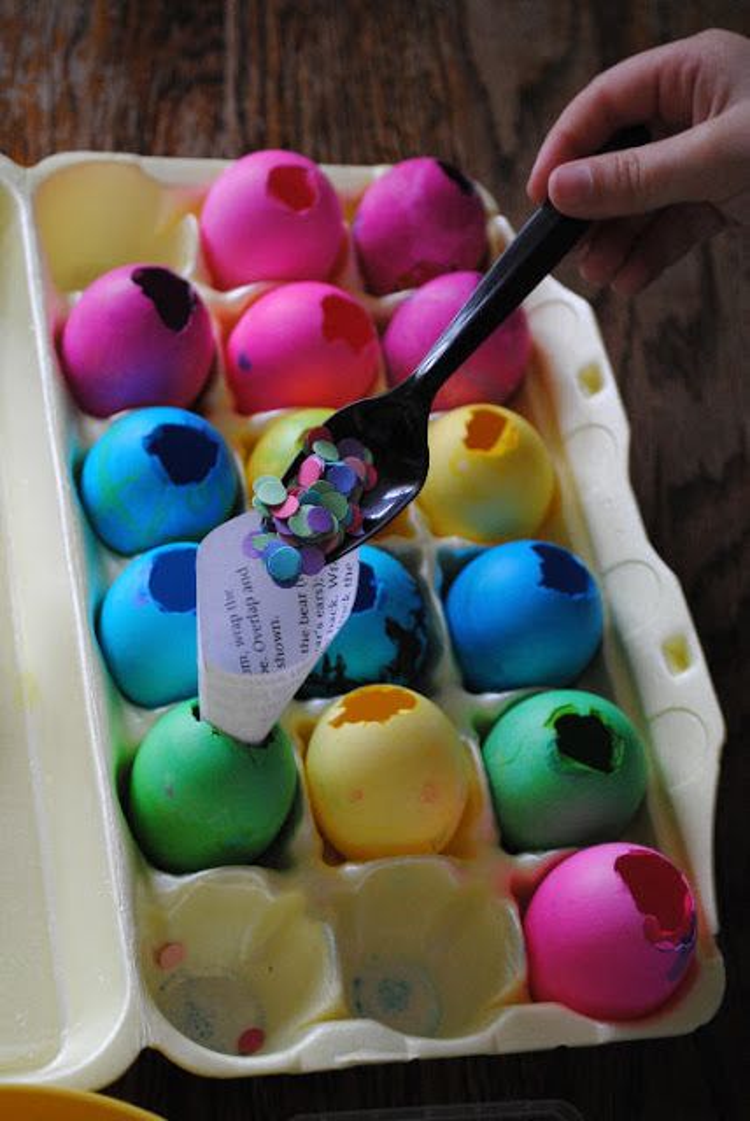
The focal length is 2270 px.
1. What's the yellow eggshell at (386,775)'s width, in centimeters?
4.2 cm
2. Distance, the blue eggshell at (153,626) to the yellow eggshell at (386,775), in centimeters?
7.7 cm
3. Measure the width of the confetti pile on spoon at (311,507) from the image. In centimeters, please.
2.8 cm
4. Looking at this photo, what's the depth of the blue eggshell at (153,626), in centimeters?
61.9 cm
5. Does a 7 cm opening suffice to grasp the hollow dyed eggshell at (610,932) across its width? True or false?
true
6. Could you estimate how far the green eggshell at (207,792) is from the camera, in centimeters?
59.1 cm
